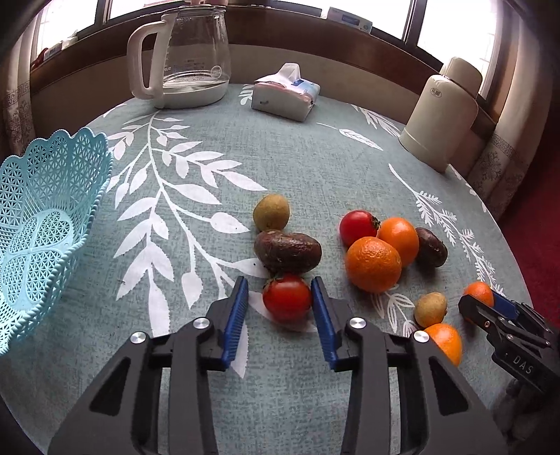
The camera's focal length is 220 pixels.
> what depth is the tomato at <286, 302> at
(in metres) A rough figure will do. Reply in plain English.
From the viewpoint of this photo, the tomato at <286, 302> is 0.11 m away.
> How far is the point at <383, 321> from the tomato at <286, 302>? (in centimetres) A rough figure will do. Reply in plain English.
In the real scene, the point at <383, 321> and the tomato at <286, 302> are separated by 7 cm, point to point.
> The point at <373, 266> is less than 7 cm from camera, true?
No
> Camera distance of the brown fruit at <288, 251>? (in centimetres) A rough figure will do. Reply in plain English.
The brown fruit at <288, 251> sits 11 cm from the camera.
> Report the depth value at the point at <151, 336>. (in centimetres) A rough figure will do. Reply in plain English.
From the viewpoint of this photo, the point at <151, 336> is 9 cm away.
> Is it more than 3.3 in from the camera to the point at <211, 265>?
Yes
